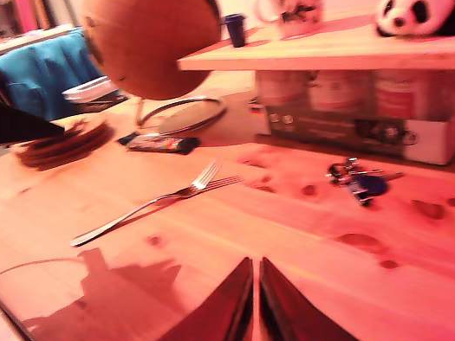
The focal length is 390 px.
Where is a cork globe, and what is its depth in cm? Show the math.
Location: (142, 22)
Edges: (86, 38), (219, 38)
Span in pixels = 219 − 86 = 133 px
Real span ≈ 23.7 cm
Depth = focal length × real span ÷ span in pixels = 390 × 23.7 ÷ 133 = 69.5 cm
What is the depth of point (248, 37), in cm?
66.5
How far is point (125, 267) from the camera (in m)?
0.43
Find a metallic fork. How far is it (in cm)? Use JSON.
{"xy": [200, 183], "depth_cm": 55.8}
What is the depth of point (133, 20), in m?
0.64
